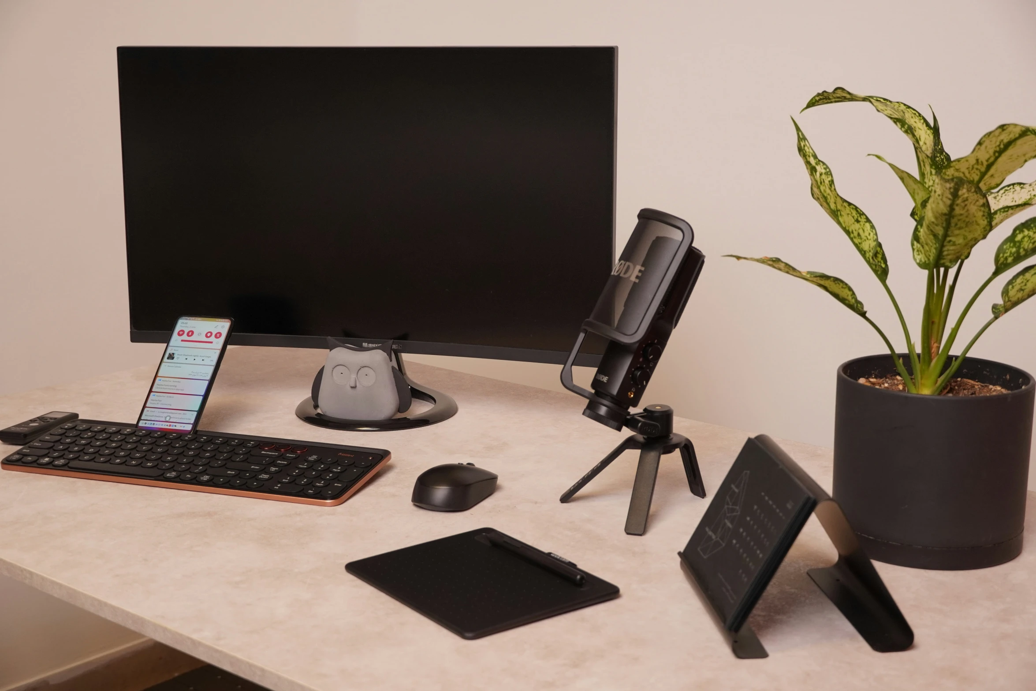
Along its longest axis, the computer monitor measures 0.52 meters.
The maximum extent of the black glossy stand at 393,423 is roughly 0.17 meters.
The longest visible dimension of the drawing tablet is 0.22 meters.
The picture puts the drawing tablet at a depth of 1.15 meters.
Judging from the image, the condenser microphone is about 0.19 meters long.
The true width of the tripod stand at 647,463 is 0.12 meters.
